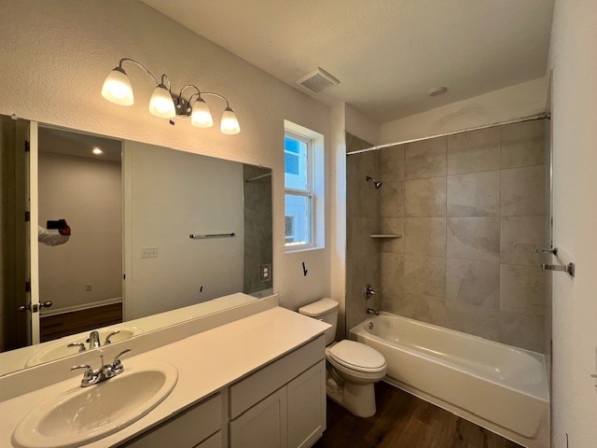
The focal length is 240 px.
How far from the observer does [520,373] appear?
1.93 meters

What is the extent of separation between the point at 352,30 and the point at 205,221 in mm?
1478

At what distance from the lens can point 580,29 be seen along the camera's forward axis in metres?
0.72

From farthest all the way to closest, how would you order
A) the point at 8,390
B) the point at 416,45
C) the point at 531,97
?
the point at 531,97, the point at 416,45, the point at 8,390

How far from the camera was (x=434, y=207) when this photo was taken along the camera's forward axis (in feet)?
7.99

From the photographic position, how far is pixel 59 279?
105cm

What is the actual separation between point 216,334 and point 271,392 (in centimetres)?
45

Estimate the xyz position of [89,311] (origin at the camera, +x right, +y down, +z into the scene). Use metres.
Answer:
(-0.98, 0.41, 1.11)

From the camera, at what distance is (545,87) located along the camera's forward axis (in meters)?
1.91

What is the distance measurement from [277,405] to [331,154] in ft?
6.76

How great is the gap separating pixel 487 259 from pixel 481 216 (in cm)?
40

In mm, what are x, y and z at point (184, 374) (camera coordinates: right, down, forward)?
(-489, 645, 1018)

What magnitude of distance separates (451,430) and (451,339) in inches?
33.9

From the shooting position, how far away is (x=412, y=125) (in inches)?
103

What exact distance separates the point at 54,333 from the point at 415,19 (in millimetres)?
2398

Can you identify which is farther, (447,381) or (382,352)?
(382,352)

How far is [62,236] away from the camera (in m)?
1.05

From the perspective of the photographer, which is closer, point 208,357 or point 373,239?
point 208,357

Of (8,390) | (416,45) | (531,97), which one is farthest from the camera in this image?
(531,97)

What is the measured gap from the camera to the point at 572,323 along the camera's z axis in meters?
0.82

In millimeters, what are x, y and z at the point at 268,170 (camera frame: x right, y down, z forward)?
(-235, -416, 1842)

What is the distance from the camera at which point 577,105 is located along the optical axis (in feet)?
2.47
